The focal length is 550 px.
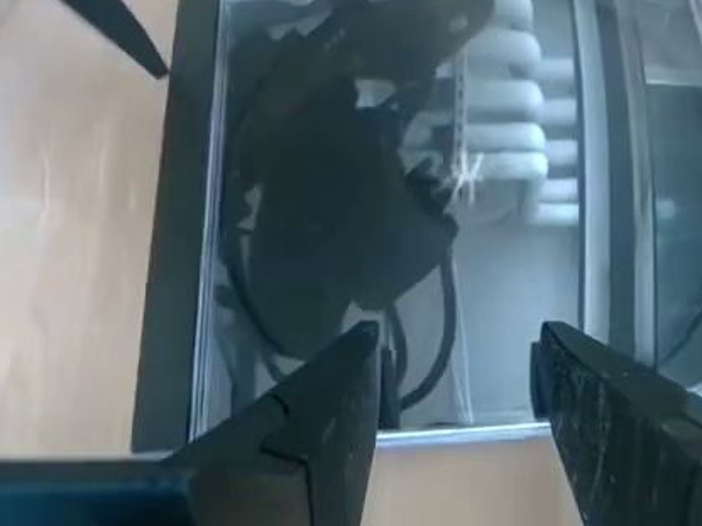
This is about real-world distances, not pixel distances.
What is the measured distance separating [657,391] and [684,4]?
123 mm

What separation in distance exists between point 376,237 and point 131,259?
0.199 ft

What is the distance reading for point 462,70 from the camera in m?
0.140

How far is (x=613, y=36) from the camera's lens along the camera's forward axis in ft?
0.451

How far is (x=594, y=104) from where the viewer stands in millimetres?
131

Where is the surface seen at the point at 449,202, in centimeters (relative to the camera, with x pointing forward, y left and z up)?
(12.8, -2.3, 1.4)

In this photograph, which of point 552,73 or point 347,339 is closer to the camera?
point 347,339

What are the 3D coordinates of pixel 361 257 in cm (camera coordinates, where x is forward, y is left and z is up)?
(12.8, -0.3, 0.1)

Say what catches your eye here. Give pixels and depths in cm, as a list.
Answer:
- black jewel case [332,212]: 13.3 cm

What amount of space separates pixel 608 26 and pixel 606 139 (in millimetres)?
35

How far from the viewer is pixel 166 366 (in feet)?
0.417

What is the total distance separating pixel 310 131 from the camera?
0.466ft

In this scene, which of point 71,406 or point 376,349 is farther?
point 71,406

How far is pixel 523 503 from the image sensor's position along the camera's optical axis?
0.105m

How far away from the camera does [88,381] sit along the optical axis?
0.433 feet

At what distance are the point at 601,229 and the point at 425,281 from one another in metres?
0.042

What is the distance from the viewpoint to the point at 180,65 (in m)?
0.156

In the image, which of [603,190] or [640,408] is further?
[603,190]
